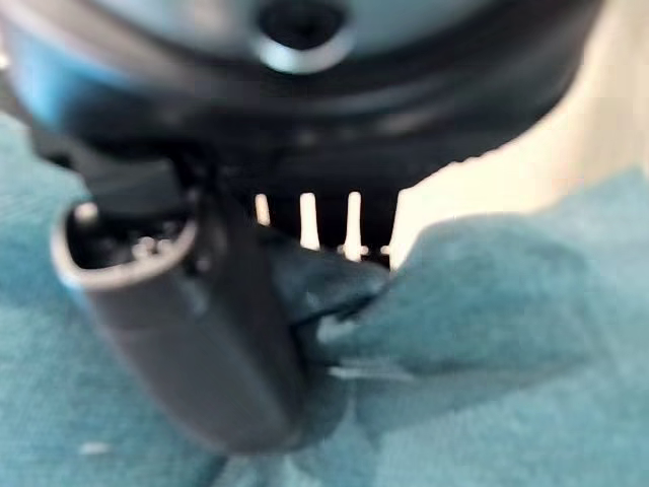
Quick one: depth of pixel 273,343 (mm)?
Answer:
Approximately 84 mm.
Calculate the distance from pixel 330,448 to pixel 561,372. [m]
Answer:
Around 0.072 m, point to point.
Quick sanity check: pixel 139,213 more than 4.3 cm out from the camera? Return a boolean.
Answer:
True
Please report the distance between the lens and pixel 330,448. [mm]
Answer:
I'd say 92 mm.
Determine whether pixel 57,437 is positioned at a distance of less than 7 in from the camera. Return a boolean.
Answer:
True
